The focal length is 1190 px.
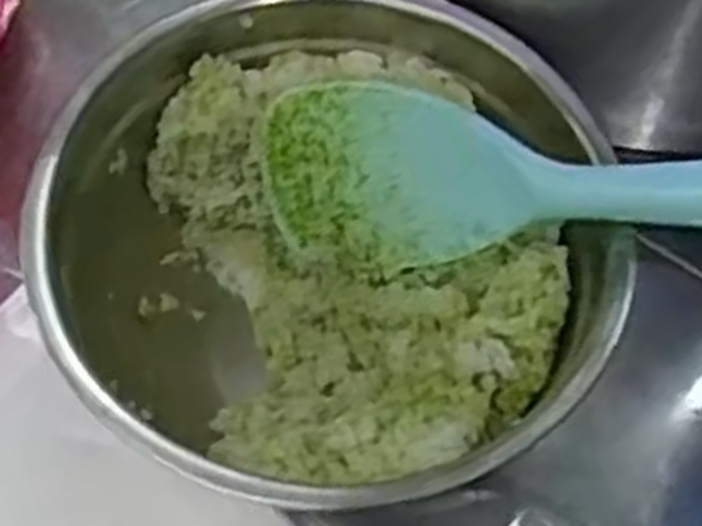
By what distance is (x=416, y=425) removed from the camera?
39.1cm

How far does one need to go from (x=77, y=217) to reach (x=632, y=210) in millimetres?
186

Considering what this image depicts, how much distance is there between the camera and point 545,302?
1.341 feet

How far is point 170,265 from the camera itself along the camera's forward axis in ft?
1.549

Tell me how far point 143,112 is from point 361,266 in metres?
0.101

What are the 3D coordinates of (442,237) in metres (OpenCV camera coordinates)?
(0.032, -0.009, 0.420)

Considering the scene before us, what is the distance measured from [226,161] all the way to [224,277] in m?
0.058

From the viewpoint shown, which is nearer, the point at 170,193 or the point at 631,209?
the point at 631,209

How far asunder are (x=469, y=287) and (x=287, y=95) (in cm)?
9.5

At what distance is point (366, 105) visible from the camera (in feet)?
1.359

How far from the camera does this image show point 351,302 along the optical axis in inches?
17.75

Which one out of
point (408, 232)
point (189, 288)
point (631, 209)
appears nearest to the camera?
point (631, 209)

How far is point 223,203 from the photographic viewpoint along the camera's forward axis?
45.5 cm

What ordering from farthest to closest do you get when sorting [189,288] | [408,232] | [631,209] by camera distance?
[189,288], [408,232], [631,209]

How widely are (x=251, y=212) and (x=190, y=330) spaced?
54 millimetres

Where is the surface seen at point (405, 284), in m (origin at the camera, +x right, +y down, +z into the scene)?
(0.020, 0.008, 0.441)

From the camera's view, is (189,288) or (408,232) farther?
(189,288)

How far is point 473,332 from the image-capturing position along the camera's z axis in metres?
0.410

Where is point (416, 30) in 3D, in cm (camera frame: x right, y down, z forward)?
(2.5, -8.8, 45.2)

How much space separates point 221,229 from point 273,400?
2.75 inches

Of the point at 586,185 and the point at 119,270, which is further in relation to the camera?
the point at 119,270

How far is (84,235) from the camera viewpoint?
412mm

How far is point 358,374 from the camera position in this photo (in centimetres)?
44.3
